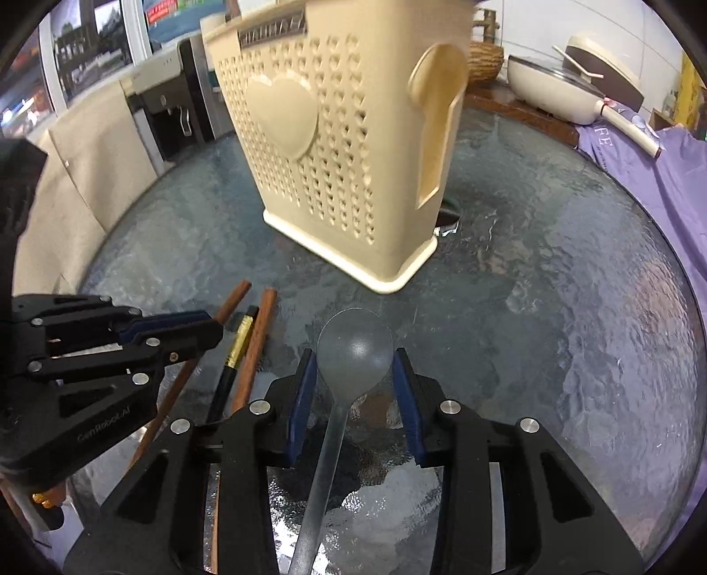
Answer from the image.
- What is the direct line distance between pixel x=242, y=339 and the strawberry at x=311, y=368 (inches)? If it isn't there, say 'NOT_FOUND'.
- NOT_FOUND
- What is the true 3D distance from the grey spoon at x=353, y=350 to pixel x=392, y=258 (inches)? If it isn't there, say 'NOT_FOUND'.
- 2 inches
